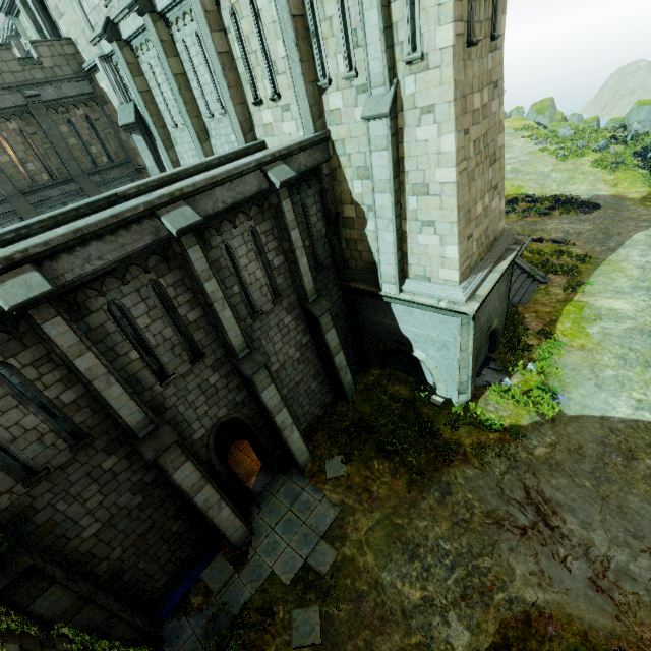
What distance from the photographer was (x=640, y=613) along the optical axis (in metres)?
7.77

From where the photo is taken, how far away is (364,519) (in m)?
10.8

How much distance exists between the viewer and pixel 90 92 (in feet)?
57.9

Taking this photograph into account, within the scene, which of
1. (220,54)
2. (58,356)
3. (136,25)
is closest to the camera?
(58,356)

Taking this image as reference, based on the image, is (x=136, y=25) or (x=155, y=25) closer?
(x=155, y=25)

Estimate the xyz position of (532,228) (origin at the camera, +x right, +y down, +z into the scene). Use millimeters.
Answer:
(15233, -7149, 23953)

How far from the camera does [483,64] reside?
8.64m

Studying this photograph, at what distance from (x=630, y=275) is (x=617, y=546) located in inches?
585

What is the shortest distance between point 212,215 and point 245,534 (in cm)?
1011

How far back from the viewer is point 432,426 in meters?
12.3

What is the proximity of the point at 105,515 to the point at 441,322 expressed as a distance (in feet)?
36.8

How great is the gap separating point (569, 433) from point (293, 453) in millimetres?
9743

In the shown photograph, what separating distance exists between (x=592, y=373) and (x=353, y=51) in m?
14.1

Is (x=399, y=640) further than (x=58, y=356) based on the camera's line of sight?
Yes

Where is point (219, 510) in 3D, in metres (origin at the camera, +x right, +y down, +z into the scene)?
(-3.23, 5.61, 9.90)

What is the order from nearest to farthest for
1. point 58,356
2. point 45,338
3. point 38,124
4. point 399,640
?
point 45,338
point 58,356
point 399,640
point 38,124

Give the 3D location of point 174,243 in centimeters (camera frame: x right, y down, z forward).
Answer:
(-360, -195, 775)

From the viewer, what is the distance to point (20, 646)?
251 inches

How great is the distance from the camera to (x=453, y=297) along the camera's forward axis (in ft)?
33.4

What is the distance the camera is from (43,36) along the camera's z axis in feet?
59.1

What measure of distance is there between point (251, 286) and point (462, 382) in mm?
8393

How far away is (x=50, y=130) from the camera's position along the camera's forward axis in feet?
55.3

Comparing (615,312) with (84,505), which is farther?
(615,312)
